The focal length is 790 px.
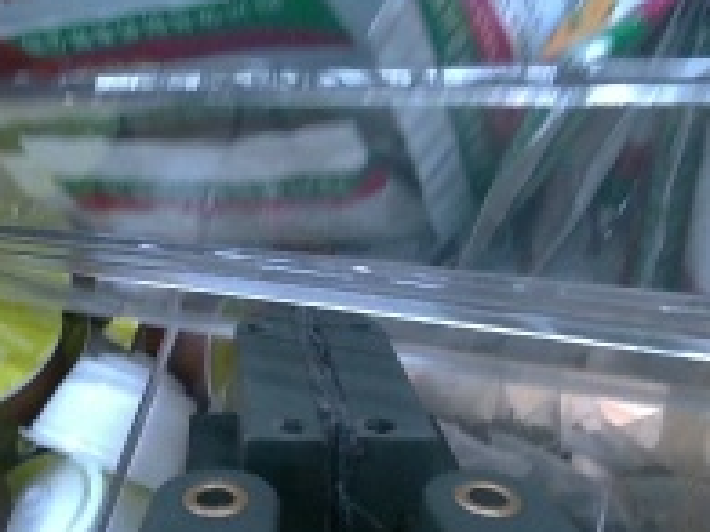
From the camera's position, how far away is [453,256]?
0.147m

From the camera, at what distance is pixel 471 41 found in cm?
12.0

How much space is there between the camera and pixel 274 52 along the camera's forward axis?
0.131 m

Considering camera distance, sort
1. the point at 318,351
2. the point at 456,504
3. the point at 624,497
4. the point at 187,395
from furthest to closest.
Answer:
the point at 187,395, the point at 624,497, the point at 318,351, the point at 456,504

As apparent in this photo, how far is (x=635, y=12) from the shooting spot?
0.105 metres

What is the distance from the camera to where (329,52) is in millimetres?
131

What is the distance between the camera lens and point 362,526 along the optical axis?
0.078 m

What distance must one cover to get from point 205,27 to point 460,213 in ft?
0.177

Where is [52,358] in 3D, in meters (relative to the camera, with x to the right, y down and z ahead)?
(-0.087, 0.026, 0.217)

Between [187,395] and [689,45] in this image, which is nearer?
[689,45]

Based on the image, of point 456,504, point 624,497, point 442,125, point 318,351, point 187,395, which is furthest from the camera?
point 187,395

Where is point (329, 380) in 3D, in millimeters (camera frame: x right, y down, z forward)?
(-3, 14, 93)

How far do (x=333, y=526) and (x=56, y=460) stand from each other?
16.0 cm

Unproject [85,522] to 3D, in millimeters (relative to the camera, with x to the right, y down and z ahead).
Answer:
(-72, 69, 201)

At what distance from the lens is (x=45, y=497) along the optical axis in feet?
0.679

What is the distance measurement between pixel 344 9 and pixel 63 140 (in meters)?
0.048

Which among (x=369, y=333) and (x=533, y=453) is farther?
(x=533, y=453)

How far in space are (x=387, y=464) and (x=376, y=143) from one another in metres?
0.052

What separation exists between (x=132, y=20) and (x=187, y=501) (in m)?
0.088

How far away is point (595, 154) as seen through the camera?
13.5cm

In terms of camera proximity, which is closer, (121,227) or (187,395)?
(121,227)

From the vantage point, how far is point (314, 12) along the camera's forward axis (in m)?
0.123

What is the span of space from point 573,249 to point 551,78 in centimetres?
7.3
